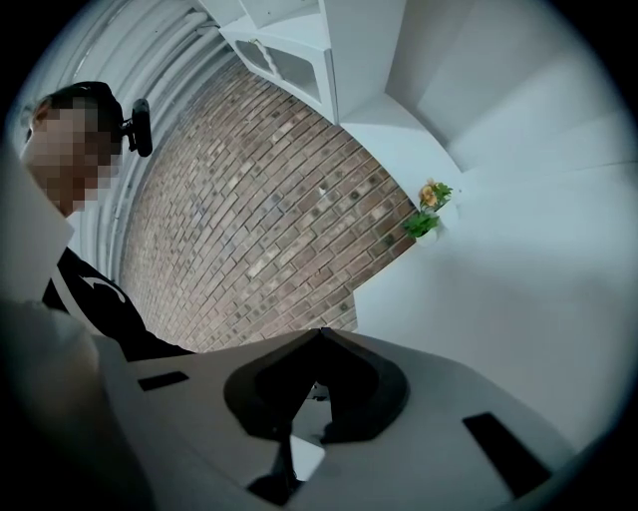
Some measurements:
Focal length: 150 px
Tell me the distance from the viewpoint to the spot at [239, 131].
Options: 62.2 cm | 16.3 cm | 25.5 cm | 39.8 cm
62.2 cm
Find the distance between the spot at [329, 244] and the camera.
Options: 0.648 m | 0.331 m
0.648 m
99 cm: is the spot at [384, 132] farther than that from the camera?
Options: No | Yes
No
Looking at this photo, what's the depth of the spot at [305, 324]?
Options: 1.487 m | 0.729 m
0.729 m
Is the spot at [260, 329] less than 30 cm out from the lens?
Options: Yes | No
No
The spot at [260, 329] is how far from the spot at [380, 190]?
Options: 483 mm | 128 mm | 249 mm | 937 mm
937 mm
